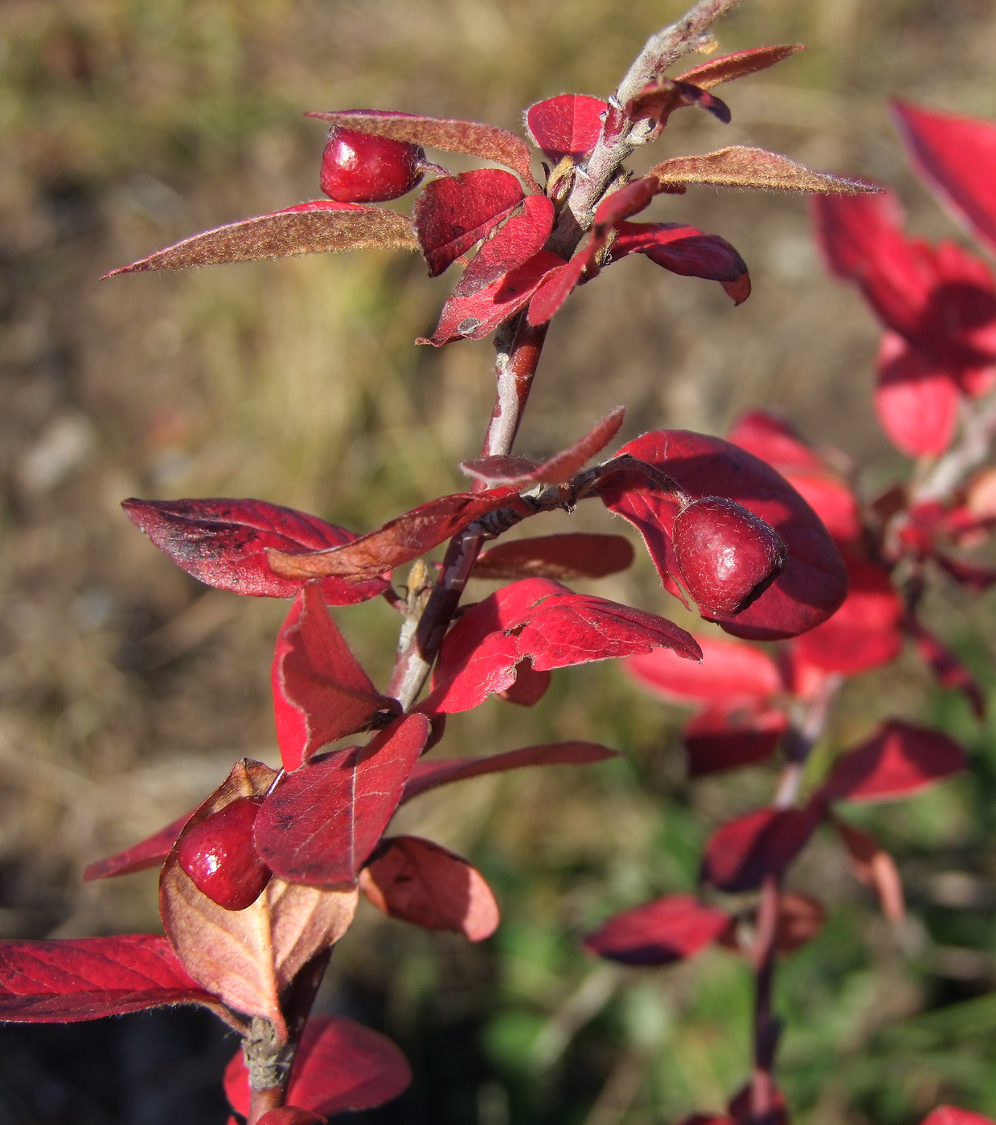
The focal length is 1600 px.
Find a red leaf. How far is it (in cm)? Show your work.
Pixel: (286, 236)
Opposite edges: (107, 273), (407, 219)
Span in pixels = sqrt((407 - 107)**2 + (273 - 219)**2) = 305 px
True span ~ 2.2 cm
Depth = focal length * true span / span in pixels = 1600 * 2.2 / 305 = 11.5 cm
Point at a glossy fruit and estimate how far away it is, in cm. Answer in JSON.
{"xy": [725, 554], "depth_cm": 11.1}
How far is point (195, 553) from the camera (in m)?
0.12
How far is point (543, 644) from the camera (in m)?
0.12
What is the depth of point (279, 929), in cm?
12.4
